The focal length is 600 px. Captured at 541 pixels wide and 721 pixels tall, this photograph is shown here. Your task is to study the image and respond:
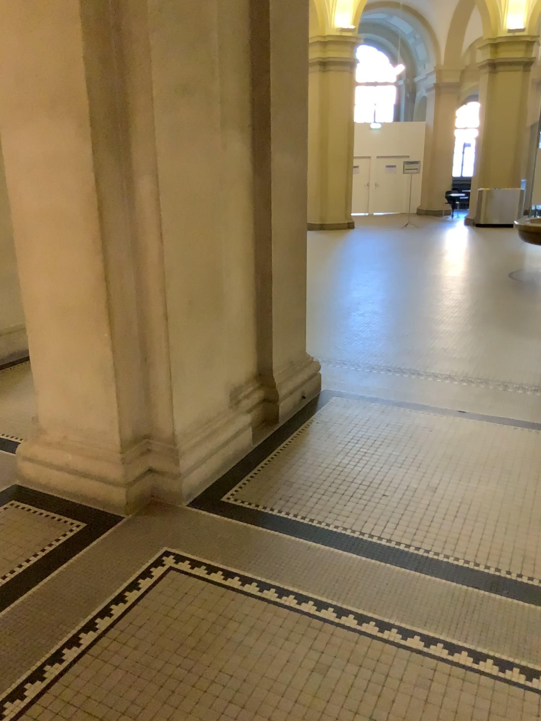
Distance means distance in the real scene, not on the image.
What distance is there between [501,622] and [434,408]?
199cm

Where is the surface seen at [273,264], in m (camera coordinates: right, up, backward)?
(0.02, 0.54, -3.69)

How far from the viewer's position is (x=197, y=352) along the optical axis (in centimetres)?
304

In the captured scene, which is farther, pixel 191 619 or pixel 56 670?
pixel 191 619

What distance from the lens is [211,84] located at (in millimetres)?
2889

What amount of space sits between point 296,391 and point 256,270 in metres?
0.84

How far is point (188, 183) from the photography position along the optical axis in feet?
9.10

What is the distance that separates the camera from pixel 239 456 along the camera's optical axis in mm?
3328

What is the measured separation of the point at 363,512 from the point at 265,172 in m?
2.02

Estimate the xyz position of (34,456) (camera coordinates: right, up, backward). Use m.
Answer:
(-1.20, -0.53, -3.04)

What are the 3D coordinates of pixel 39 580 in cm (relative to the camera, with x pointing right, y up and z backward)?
(-90, -89, -233)

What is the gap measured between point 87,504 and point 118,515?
198mm

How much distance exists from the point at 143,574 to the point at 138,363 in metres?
0.96

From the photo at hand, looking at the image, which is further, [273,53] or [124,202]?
[273,53]

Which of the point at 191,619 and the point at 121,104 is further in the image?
the point at 121,104

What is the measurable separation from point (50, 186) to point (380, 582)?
215 centimetres

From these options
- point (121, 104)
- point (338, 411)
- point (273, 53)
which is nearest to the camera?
point (121, 104)

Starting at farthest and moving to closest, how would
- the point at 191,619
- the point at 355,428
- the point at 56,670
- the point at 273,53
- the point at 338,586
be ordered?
the point at 355,428
the point at 273,53
the point at 338,586
the point at 191,619
the point at 56,670

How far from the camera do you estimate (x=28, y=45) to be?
2441 mm

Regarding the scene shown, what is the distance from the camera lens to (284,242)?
371 cm

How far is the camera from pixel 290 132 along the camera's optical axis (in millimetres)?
3533

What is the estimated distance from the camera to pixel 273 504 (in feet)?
9.39

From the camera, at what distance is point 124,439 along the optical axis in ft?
9.23
